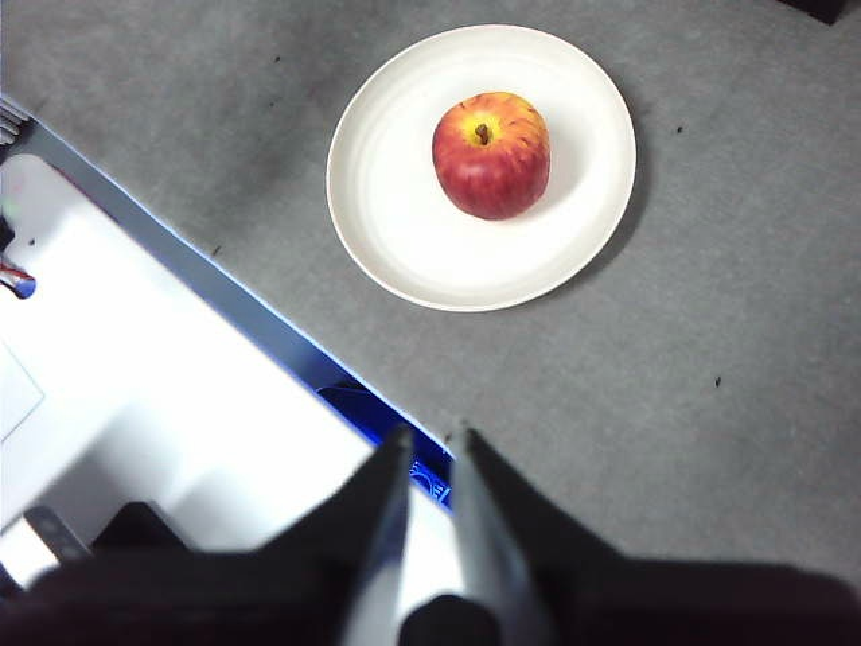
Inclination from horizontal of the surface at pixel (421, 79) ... 31°
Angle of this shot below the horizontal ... 73°
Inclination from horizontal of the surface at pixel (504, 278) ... 13°
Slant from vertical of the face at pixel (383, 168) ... 79°
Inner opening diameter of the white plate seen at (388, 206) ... 19.0 cm
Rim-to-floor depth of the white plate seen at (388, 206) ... 1.8 cm
